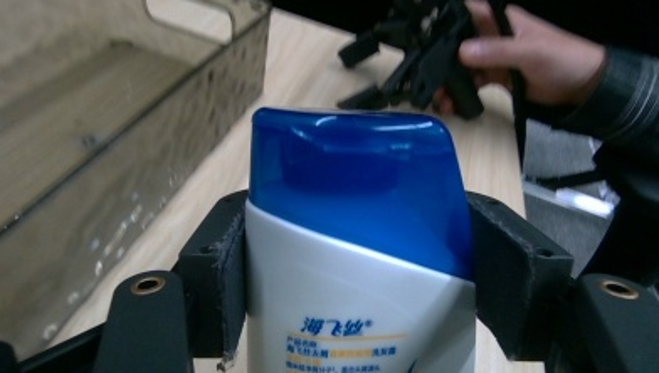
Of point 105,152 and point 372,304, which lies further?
point 105,152

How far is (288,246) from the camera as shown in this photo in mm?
74

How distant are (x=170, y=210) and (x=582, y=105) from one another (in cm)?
33.7

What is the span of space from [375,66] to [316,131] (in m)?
0.363

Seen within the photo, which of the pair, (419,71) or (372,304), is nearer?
(372,304)

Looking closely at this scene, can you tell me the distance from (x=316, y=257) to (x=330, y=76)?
0.332m

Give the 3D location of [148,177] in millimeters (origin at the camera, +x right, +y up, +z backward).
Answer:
(-98, 5, -196)

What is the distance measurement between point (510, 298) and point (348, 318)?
3.4 centimetres

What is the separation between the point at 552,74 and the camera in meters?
0.305

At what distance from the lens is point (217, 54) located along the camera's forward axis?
221mm

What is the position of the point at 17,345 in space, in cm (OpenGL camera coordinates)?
(-12.9, -6.6, -14.7)

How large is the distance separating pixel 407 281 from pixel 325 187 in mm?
26

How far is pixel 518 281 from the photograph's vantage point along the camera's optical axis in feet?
0.237

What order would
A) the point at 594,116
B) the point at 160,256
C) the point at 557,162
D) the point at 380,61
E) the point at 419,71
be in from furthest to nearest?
the point at 557,162 > the point at 380,61 > the point at 594,116 > the point at 419,71 > the point at 160,256

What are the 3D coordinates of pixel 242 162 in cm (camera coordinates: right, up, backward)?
(-6.5, 1.8, -27.1)

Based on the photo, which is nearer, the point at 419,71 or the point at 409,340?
the point at 409,340

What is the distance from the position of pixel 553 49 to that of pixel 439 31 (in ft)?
0.311

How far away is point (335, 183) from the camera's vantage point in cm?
7.5

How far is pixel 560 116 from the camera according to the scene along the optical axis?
340 millimetres

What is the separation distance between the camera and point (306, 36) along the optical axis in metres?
0.427

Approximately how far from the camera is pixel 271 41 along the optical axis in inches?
15.82

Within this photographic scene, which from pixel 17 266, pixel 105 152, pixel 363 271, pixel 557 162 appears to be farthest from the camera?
pixel 557 162

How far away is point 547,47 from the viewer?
0.969ft
